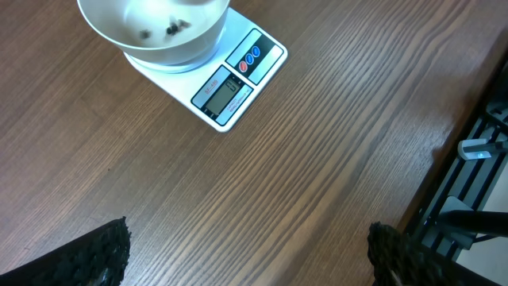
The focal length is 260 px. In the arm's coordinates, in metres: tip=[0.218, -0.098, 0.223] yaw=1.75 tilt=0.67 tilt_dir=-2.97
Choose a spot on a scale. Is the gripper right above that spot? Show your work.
Scale: pixel (216, 83)
Going straight down, the gripper lands at: (252, 210)
Error right in the picture ≈ -0.050 m
Error up in the picture ≈ 0.162 m
Picture right, in the arm's axes = (cos(yaw), sin(yaw)) = (cos(1.75), sin(1.75)) = (-0.178, 0.984)
Picture up, in the arm's axes = (-sin(yaw), cos(yaw)) = (-0.984, -0.178)
Move = error right × picture right + error up × picture up = -0.050 × (-0.178, 0.984) + 0.162 × (-0.984, -0.178) = (-0.151, -0.078) m
Goal = tip + move = (0.218, -0.098) + (-0.151, -0.078) = (0.067, -0.176) m
Length of the move = √((-0.151)² + (-0.078)²) = 0.170 m
Lined up (within 0.02 m)? 0.170 ≥ 0.02, so no
